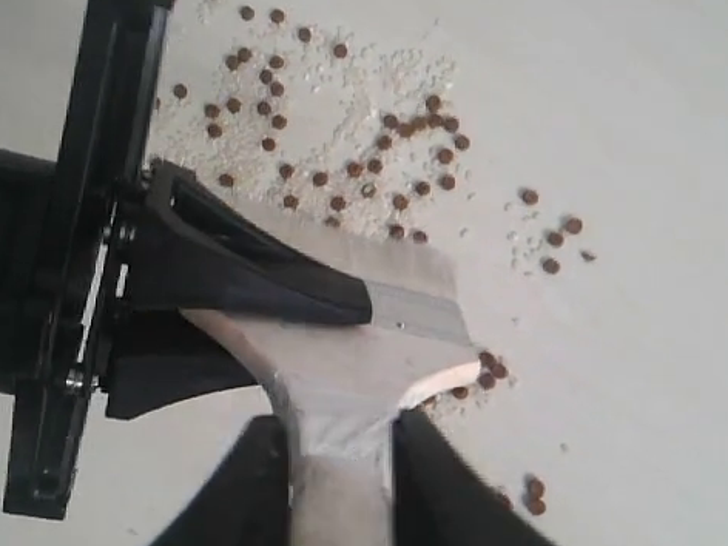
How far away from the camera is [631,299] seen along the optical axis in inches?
14.59

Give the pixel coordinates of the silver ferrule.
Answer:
(420, 310)

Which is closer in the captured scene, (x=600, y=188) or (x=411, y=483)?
(x=411, y=483)

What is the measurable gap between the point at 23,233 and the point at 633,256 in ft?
0.950

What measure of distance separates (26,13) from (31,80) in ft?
0.152

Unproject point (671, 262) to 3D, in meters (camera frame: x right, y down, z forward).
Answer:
(0.145, -0.005, 0.370)

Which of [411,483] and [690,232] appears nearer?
[411,483]

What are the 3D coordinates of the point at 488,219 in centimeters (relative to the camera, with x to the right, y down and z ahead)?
(6.3, -2.7, 39.0)

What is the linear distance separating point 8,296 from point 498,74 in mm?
296

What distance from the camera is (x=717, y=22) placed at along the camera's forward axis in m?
0.383

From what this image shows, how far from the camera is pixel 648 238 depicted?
37.4 cm

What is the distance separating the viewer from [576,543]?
14.09 inches

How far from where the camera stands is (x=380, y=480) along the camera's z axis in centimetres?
11.5

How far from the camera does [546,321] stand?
1.235ft

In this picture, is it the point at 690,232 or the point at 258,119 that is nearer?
the point at 690,232

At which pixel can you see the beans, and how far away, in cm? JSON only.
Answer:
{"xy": [414, 121], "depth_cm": 40.6}

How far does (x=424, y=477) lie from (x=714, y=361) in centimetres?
30.5

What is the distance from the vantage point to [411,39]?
16.29 inches

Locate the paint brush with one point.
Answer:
(361,381)

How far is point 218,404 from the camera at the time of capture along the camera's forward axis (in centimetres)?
40.1
